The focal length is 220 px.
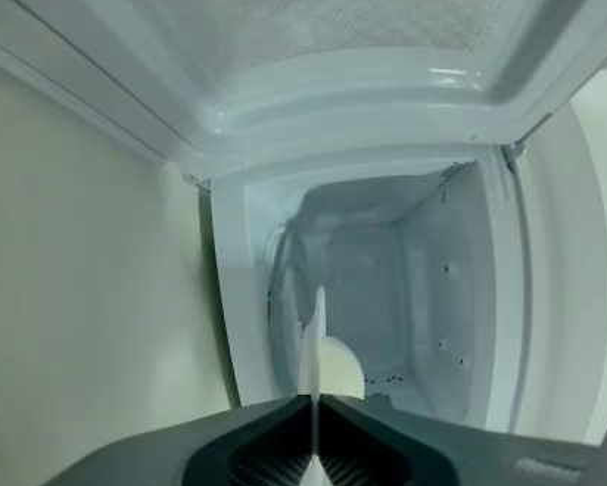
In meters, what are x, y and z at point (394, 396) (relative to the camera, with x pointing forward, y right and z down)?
(0.273, 0.140, 0.233)

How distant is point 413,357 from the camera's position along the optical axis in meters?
0.330

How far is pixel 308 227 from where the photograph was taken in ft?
1.264

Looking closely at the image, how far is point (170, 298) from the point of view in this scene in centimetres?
14.1

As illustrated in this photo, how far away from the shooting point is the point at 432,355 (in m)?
0.272

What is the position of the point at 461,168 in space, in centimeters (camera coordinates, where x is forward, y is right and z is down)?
(15.1, 12.1, -6.3)

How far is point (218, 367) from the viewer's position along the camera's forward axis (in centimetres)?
16.7

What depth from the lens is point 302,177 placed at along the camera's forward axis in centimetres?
16.7

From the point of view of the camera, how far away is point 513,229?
126mm

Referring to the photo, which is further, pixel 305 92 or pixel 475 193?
pixel 475 193

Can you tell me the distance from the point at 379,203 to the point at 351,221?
7.5cm

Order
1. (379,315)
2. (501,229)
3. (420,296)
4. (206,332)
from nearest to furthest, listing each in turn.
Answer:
(501,229) → (206,332) → (420,296) → (379,315)

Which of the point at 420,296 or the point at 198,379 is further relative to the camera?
the point at 420,296

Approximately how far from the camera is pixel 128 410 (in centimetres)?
8.3

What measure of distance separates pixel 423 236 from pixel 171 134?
30.8cm

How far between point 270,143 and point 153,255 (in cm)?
10.3

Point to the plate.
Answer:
(318, 343)

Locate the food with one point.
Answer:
[344, 371]

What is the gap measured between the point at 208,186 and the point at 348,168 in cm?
10.9
